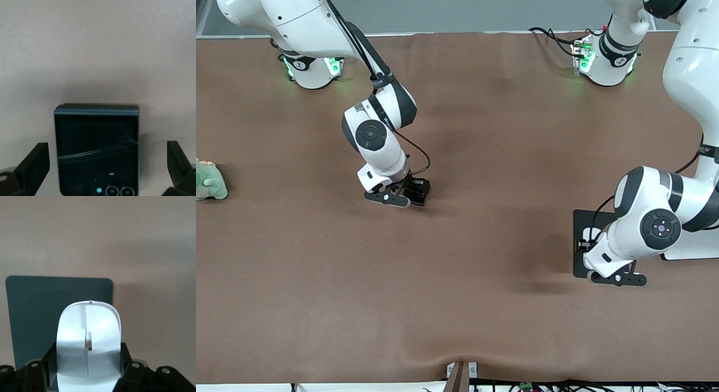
The lateral shift required before the jaws line up with the black glossy phone seen at 96,147 is 1.0cm left.
Seen from the camera, the black glossy phone seen at 96,147 lies at a depth of 16.5cm.
